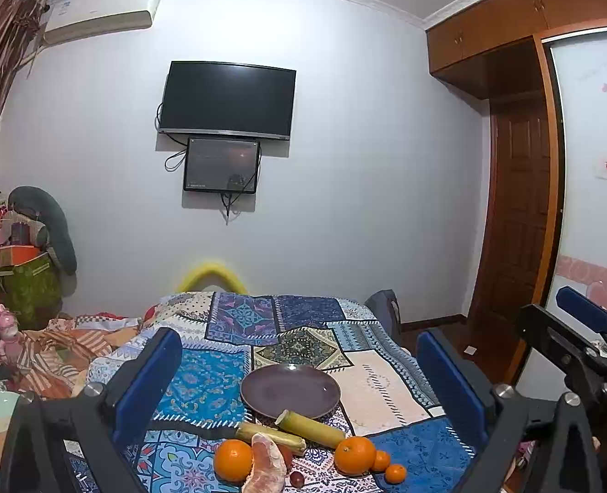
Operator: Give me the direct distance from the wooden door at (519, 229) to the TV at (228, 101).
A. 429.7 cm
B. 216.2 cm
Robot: B
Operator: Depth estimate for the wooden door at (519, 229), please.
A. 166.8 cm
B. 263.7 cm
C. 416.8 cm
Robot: A
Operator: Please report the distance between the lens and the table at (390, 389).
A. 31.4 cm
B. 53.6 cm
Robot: B
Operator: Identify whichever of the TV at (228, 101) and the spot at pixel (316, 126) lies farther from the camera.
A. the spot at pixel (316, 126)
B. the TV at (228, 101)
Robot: A
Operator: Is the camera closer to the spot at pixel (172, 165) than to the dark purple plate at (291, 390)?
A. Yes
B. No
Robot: B
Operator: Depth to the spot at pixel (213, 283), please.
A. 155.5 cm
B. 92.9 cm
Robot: A
